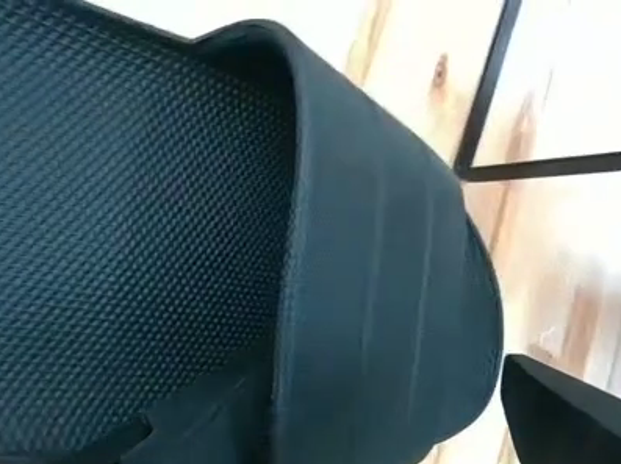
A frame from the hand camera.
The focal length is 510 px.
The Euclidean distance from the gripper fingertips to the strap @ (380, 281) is 0.021 meters.
